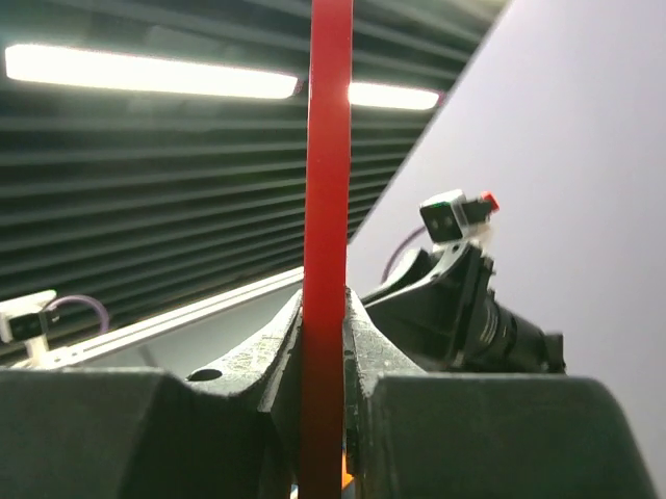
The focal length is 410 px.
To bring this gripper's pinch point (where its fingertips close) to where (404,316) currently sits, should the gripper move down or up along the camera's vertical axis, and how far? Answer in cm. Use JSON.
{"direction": "down", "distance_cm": 3.1}

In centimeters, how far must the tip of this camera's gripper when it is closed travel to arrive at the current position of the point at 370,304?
14.5

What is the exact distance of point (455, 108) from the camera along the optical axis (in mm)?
705

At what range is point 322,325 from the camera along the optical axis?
108mm

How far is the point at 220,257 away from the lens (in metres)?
3.935

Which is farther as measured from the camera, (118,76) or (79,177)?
(79,177)

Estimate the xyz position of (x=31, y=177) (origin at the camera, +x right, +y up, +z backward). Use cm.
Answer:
(-158.4, 35.9, -207.0)

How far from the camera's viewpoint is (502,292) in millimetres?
701

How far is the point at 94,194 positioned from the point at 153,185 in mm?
362

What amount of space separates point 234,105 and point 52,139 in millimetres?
983

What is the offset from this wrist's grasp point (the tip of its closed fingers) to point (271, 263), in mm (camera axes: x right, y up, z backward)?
(-786, -164, -4474)

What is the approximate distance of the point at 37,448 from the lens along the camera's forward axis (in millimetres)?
30

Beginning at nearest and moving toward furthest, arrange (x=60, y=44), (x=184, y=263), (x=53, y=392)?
(x=53, y=392) < (x=60, y=44) < (x=184, y=263)

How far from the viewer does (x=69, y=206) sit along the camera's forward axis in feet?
7.602

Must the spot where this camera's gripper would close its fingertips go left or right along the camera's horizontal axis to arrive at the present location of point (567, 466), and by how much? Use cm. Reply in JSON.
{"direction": "right", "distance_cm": 2.2}

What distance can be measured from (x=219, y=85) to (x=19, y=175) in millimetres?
1101

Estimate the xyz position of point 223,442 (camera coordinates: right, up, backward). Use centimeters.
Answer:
(-1.5, -2.5, -5.3)

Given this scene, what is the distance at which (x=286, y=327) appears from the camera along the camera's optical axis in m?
0.104

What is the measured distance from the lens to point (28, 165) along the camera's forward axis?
6.770 feet

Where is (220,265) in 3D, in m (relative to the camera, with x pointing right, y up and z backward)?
(-1.198, -0.181, -4.045)

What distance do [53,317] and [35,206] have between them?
1.988 meters

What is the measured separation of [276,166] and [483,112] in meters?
2.688

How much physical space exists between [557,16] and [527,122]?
0.482ft

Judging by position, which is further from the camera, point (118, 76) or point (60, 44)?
point (118, 76)

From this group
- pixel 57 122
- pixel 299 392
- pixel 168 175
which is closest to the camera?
pixel 299 392

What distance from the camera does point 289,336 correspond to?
99mm
